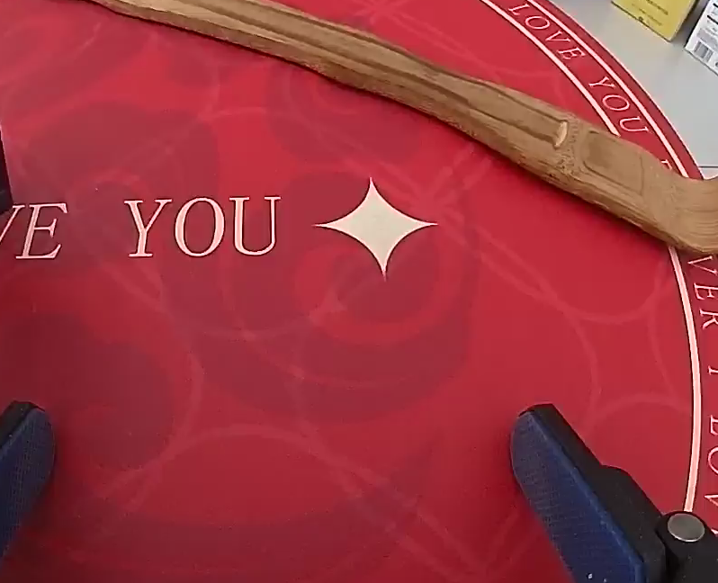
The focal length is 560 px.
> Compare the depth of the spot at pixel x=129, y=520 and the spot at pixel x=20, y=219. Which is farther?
Looks like the spot at pixel x=20, y=219.
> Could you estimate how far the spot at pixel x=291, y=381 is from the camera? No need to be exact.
Roughly 12 cm from the viewpoint.
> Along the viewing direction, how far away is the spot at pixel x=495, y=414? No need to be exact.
Somewhere near 12 cm.
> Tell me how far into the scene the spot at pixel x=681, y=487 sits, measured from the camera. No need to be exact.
12 cm or so.
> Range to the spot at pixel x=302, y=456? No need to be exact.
11 cm or so.
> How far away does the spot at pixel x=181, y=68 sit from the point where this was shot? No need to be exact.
The spot at pixel x=181, y=68 sits about 16 cm away.
